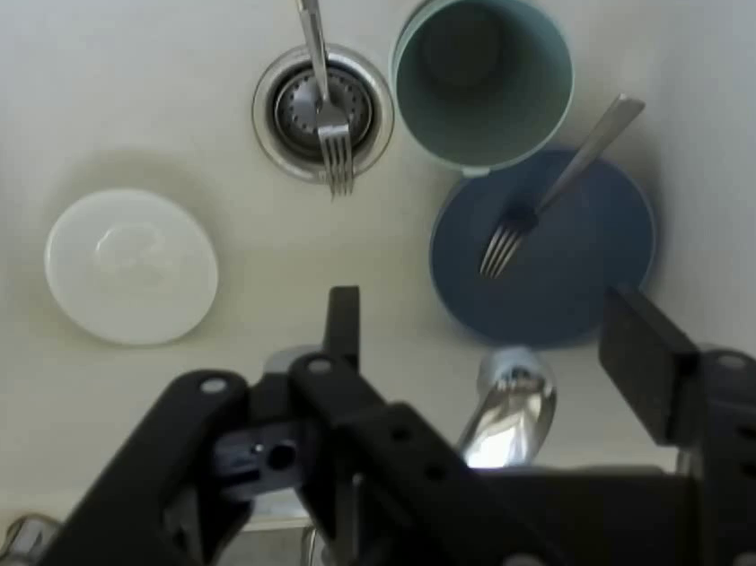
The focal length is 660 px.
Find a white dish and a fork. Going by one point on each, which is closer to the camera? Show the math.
White dish: pixel (132, 270), depth ≈ 53.8 cm
Fork: pixel (560, 187), depth ≈ 47.5 cm
Depths: 47.5 < 53.8
Closer: fork
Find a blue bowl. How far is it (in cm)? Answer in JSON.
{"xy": [584, 270], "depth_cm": 51.8}
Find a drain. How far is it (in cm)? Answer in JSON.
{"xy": [300, 117], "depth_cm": 52.8}
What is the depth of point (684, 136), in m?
0.452
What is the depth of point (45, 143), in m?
0.516
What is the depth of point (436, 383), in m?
0.515
